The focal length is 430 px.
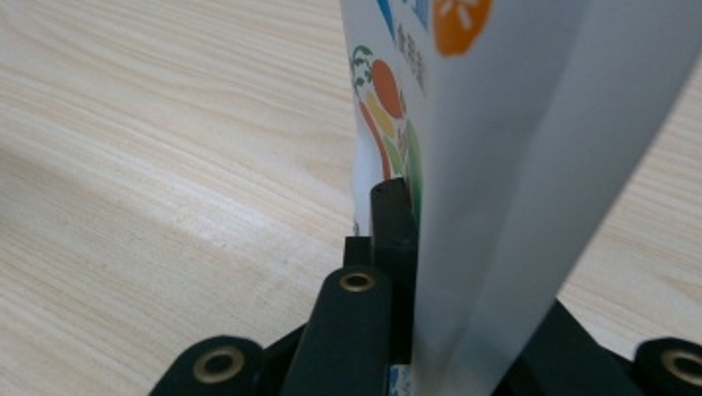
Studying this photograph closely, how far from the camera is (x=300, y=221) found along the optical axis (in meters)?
0.178

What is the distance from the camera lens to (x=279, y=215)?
0.589 feet

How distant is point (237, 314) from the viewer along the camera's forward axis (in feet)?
0.503

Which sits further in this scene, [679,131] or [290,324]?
[679,131]

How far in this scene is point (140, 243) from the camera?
169 mm

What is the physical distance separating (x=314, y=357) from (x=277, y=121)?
0.559 feet

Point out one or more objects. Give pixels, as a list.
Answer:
- pouch (505, 148)

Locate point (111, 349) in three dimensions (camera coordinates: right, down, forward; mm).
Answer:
(-78, 49, 144)

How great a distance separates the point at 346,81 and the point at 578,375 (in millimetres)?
205

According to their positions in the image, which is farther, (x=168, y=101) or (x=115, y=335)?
(x=168, y=101)

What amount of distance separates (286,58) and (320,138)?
0.226 ft

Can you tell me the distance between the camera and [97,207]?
0.583 ft

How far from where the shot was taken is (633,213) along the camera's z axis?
0.190m

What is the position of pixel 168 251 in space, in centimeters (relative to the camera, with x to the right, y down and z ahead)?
(-6.9, 2.0, 16.7)

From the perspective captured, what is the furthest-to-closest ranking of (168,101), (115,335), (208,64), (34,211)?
1. (208,64)
2. (168,101)
3. (34,211)
4. (115,335)

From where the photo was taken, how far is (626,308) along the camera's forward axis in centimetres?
16.1

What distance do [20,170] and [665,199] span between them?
0.956 ft

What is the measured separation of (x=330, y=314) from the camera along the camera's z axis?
0.216ft
